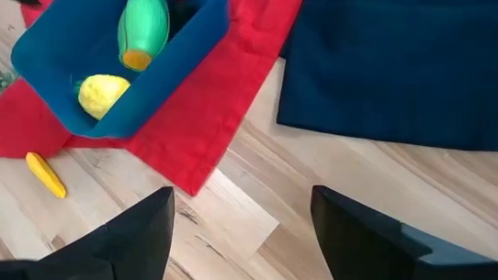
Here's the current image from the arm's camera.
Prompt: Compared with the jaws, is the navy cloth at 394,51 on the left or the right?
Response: Right

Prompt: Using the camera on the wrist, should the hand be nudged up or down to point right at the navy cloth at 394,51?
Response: Up

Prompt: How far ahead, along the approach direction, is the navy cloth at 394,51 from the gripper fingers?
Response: 16.7cm

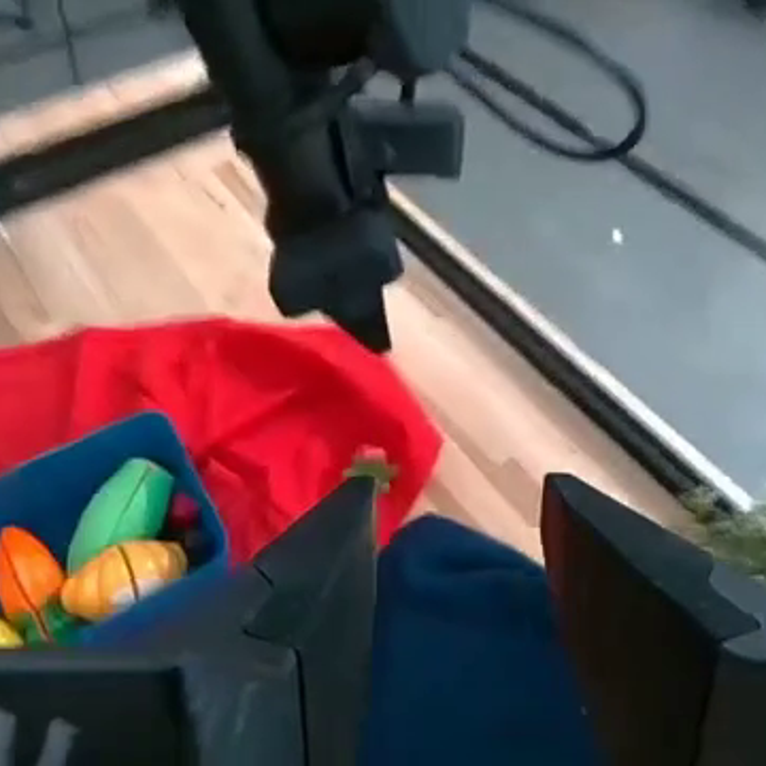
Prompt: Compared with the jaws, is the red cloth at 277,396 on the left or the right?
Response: Left

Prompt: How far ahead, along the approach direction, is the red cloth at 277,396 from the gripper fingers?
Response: 40.6cm

